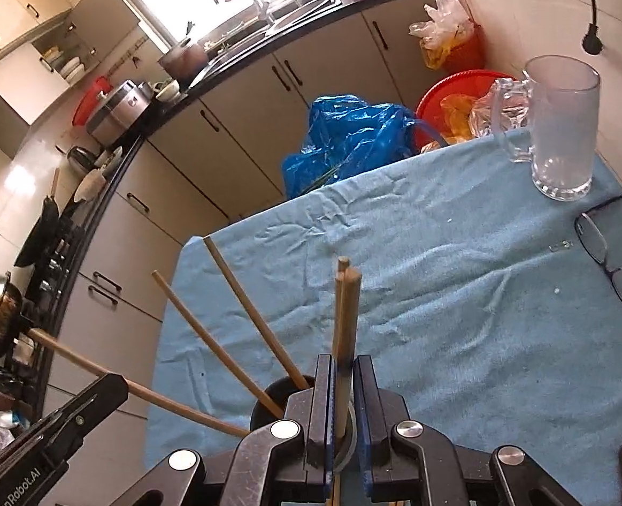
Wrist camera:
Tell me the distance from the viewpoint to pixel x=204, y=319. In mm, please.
469
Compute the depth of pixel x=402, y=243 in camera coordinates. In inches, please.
14.7
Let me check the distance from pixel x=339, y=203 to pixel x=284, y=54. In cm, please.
94.8
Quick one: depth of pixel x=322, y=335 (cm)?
35.7
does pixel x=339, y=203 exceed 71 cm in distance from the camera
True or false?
False
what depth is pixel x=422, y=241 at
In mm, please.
362
